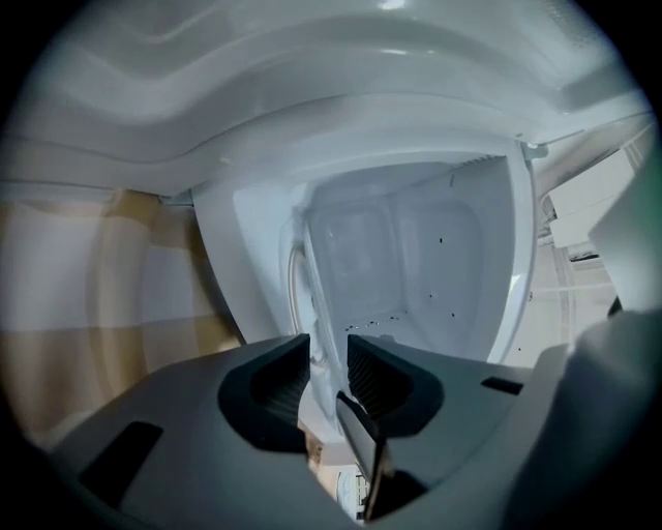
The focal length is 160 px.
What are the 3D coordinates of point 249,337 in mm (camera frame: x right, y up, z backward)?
(-55, -50, -92)

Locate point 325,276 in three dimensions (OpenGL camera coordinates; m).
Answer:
(-0.014, -0.032, -0.358)

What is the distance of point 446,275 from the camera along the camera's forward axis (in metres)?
0.20

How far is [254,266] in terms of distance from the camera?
0.267 ft

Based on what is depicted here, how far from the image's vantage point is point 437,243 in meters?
0.20

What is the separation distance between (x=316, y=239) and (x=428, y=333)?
11.72 inches

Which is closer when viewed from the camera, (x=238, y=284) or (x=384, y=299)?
(x=238, y=284)

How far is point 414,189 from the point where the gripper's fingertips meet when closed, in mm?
217

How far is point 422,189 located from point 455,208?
0.203 feet

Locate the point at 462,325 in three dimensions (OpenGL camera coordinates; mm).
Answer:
(178, -85, -167)

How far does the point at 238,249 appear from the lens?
0.255 feet

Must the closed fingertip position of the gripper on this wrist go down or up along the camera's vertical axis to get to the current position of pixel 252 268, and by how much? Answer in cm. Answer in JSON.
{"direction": "up", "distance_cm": 5.0}

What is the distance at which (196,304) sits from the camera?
7.5cm

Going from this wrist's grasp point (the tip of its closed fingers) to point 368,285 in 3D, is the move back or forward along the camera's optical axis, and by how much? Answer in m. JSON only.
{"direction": "forward", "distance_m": 0.253}

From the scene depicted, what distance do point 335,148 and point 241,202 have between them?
0.180 feet

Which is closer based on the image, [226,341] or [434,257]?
[226,341]

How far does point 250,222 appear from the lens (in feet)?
0.27

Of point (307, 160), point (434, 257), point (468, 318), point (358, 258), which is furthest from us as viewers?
point (358, 258)

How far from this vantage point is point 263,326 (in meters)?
0.09

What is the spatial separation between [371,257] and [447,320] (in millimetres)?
199

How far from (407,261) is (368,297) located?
12.5 cm

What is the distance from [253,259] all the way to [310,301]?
0.487ft

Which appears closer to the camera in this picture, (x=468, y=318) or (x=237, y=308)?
(x=237, y=308)

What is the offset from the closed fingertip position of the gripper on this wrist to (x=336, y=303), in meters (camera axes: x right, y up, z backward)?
(0.005, -0.046, -0.262)

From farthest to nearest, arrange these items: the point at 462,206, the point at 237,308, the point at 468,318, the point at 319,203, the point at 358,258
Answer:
the point at 358,258 > the point at 319,203 > the point at 468,318 > the point at 462,206 > the point at 237,308

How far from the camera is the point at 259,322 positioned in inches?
3.52

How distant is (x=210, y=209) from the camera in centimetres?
7.1
